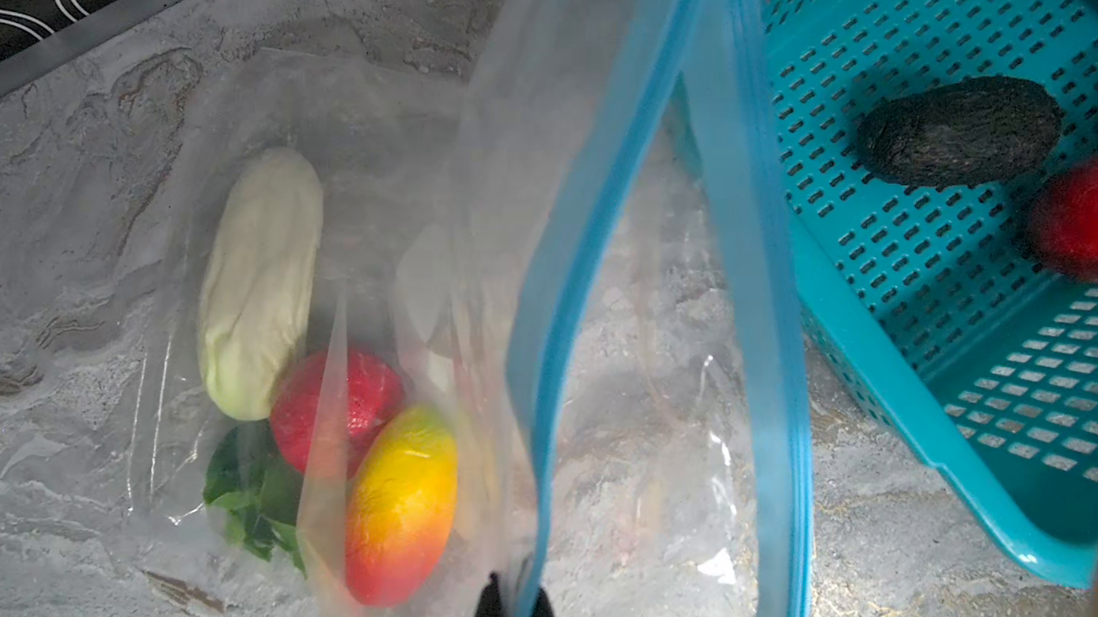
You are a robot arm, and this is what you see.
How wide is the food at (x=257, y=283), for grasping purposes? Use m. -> 0.050
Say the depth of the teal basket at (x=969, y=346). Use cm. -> 28.8
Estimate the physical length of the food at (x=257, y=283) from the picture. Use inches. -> 5.3
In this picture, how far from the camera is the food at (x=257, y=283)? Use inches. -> 10.0
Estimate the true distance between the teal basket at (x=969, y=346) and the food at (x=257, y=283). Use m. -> 0.373
